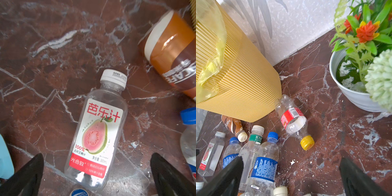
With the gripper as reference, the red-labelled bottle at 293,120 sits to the right.
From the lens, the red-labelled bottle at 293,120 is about 26.8 centimetres away.
